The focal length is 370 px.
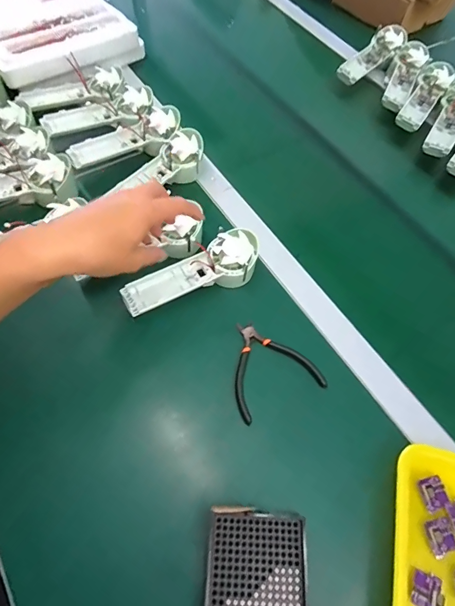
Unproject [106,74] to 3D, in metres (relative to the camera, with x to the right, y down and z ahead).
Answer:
(-0.198, -0.374, 0.601)

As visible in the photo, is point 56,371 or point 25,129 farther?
point 25,129

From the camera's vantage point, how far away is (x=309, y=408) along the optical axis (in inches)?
19.57

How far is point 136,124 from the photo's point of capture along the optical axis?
571mm

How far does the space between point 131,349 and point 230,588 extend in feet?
0.980

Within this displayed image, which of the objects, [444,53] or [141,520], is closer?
[141,520]

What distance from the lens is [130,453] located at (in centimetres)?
50.6

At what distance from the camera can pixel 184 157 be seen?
0.534 meters

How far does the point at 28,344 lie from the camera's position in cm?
44.9

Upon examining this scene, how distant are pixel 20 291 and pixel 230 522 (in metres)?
0.279

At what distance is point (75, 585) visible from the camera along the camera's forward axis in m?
0.433

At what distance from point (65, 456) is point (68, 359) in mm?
125

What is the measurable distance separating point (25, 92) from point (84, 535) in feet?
2.173

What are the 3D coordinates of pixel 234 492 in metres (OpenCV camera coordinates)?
(0.009, 0.251, 0.488)

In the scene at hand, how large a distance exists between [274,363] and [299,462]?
0.133m

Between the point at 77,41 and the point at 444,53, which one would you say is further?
the point at 444,53

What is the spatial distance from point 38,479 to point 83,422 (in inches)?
3.21

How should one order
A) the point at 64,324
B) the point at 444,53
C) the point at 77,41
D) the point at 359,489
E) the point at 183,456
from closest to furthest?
the point at 359,489 < the point at 64,324 < the point at 183,456 < the point at 77,41 < the point at 444,53

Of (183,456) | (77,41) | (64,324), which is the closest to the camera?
(64,324)

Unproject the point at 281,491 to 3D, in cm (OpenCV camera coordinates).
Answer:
(6.9, 24.2, 47.3)

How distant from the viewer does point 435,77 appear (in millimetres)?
652

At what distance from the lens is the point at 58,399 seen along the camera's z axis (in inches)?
18.87

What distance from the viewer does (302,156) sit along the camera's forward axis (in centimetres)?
70.5
